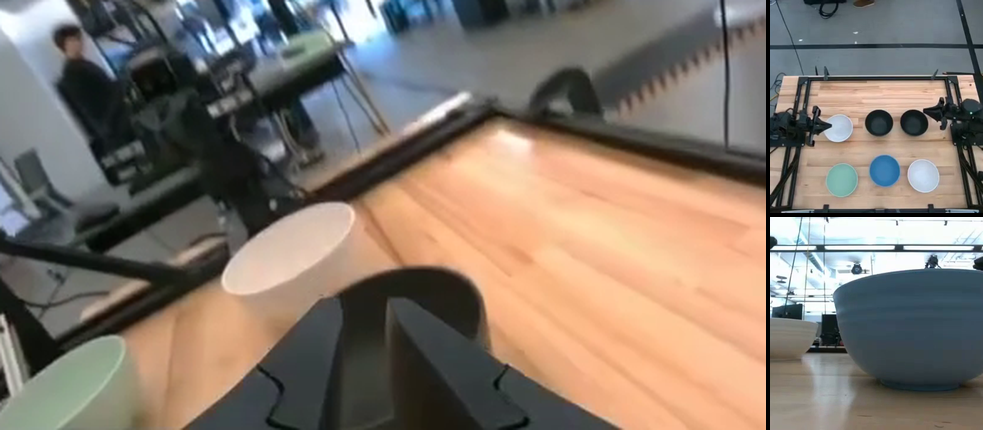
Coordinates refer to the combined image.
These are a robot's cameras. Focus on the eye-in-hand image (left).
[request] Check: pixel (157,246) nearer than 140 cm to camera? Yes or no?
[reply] yes
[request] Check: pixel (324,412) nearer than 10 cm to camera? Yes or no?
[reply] yes
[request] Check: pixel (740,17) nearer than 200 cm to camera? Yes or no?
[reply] no
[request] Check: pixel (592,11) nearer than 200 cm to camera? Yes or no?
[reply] no
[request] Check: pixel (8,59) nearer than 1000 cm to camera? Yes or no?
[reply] yes
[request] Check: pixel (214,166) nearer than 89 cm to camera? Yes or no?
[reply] yes
